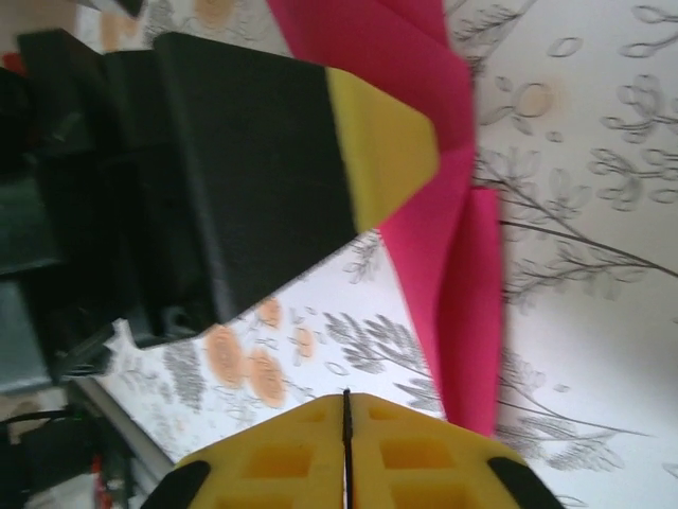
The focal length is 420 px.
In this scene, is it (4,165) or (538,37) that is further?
(538,37)

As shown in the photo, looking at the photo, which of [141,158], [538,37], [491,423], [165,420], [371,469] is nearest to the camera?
[371,469]

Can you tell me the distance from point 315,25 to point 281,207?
10.7cm

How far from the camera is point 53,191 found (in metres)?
0.072

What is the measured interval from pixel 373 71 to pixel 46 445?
1.564ft

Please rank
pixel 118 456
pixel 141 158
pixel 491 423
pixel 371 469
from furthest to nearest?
pixel 118 456
pixel 491 423
pixel 141 158
pixel 371 469

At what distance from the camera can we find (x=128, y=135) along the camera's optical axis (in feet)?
0.274

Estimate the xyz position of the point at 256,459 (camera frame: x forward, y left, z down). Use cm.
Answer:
(6.7, 1.4, 3.3)

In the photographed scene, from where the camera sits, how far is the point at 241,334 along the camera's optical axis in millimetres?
225

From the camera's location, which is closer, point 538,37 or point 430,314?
point 538,37

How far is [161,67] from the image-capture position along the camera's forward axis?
0.256ft

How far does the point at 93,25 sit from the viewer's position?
0.319 meters

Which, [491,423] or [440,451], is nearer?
[440,451]

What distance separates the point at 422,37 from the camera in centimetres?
12.8

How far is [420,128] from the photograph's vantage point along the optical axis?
0.106 m

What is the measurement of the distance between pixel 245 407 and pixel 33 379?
0.171 m

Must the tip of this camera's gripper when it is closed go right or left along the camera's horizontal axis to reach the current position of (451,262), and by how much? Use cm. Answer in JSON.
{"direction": "right", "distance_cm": 3.3}

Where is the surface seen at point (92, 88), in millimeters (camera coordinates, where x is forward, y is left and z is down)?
(84, 51, -34)

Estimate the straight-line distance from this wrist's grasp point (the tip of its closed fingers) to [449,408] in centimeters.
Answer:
5.4

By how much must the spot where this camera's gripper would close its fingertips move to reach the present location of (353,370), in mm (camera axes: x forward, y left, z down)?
(76, -3, 12)

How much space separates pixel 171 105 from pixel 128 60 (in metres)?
0.015

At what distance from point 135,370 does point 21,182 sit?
32.7cm

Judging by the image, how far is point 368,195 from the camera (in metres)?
0.089

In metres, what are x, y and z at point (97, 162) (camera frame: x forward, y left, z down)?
(0.084, 0.050, -0.019)

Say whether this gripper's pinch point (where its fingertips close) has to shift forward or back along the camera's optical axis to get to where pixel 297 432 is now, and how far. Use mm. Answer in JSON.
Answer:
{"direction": "back", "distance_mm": 22}

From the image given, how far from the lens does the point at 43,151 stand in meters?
0.079

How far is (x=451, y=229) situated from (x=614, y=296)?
4.6 cm
